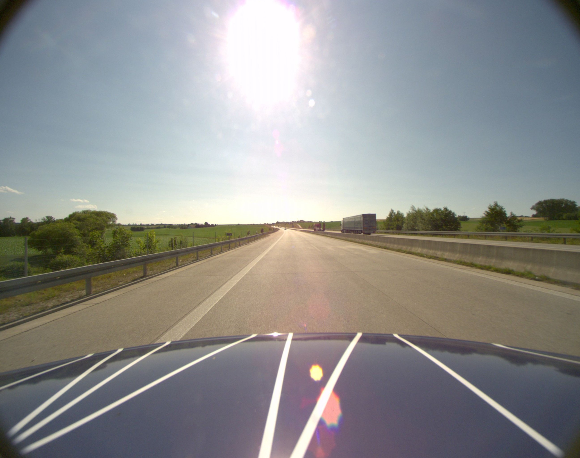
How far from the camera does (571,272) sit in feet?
15.9

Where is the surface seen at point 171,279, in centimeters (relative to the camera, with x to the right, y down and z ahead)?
(-420, 171, 718)

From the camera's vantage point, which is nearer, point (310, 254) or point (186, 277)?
point (186, 277)

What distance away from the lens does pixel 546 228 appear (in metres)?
20.8

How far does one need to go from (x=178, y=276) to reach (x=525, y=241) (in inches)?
999

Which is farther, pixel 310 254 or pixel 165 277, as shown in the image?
pixel 310 254

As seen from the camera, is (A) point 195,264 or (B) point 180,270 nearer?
(B) point 180,270

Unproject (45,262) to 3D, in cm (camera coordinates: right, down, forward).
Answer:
(-5251, 671, 4364)

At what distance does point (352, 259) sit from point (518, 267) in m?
5.61

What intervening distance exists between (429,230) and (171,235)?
37.6 m

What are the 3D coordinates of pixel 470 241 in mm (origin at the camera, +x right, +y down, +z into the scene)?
(17023, 983, 19375)

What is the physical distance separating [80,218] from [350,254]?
242ft

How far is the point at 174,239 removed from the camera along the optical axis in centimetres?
2067

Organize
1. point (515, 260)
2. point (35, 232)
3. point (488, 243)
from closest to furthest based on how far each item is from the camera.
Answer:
point (515, 260) < point (488, 243) < point (35, 232)

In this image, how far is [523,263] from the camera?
586cm

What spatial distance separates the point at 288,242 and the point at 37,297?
2083cm

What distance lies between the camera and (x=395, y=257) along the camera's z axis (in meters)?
10.4

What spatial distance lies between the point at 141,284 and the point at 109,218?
73983mm

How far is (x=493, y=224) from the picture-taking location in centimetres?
2427

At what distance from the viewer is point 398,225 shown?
43928 millimetres

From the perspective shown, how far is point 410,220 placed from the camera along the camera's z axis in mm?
40124

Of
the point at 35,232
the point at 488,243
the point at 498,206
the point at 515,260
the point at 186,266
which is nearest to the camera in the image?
the point at 515,260

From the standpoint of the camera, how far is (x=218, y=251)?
1648 cm
